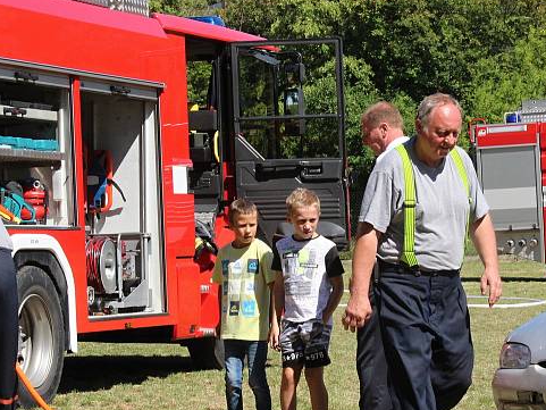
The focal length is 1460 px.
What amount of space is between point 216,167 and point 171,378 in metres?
2.10

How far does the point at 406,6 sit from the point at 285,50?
95.7 ft

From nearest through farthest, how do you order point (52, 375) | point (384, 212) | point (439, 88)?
point (384, 212)
point (52, 375)
point (439, 88)

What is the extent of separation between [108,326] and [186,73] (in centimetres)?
255

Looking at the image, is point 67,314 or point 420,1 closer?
point 67,314

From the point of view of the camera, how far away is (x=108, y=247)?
11.8 metres

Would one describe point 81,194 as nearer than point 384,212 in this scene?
No

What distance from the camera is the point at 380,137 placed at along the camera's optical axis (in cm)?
789

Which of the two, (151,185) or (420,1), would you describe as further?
(420,1)

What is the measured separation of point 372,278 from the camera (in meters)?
7.21

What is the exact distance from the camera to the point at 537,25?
4762 centimetres

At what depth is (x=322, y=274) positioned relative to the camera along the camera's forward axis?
27.2 ft

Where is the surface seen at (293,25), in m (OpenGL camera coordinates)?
(0.62, 5.42, -44.28)

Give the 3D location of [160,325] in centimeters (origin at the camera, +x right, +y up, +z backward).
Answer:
(-94, -101, -1222)

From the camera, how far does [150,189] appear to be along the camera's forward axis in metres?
12.3

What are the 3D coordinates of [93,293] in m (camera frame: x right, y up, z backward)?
(-1.42, -0.70, -11.62)

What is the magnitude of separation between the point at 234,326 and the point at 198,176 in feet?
16.8

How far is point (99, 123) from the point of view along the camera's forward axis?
1230cm

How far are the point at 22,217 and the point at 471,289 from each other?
1321cm

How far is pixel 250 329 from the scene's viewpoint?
8.68 meters

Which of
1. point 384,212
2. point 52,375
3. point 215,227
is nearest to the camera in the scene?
point 384,212

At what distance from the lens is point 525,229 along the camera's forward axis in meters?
24.3

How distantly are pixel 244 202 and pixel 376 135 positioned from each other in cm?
122
